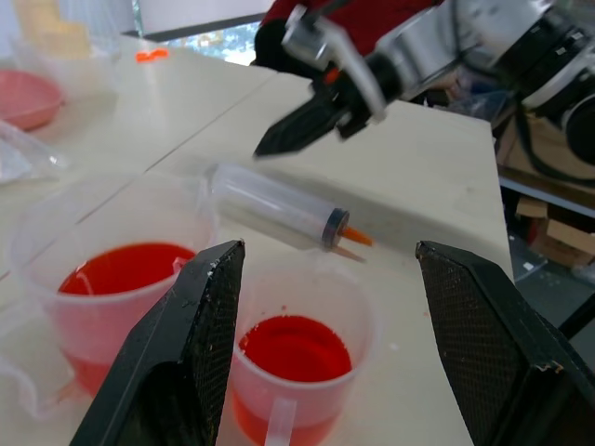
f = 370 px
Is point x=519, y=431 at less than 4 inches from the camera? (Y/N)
Y
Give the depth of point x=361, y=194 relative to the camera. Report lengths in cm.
Around 40.3 centimeters.
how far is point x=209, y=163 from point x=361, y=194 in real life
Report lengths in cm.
Around 17.3 centimeters, point to point.
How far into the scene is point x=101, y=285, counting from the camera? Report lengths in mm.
Depth: 196 millimeters.
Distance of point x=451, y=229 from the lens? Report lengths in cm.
37.3 centimeters from the camera.
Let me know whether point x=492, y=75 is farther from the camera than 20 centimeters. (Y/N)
Y
